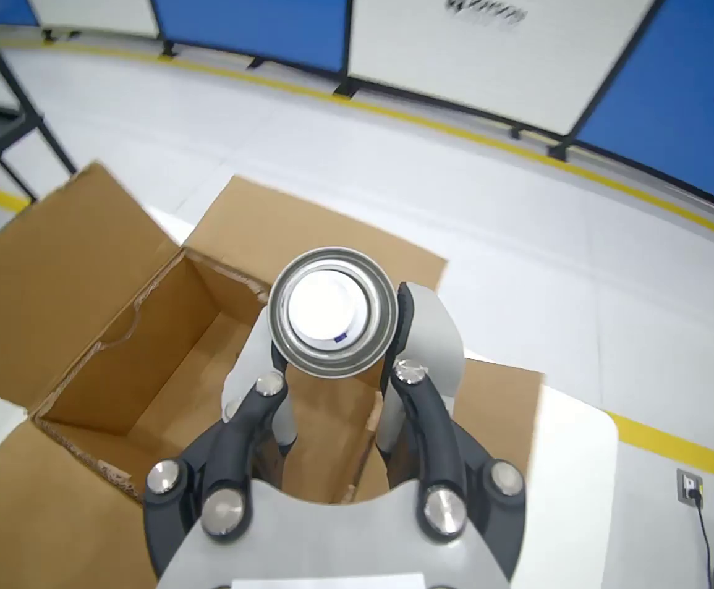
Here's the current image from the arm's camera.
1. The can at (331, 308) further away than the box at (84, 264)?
No
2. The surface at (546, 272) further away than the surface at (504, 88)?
No
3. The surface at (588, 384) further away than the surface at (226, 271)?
Yes
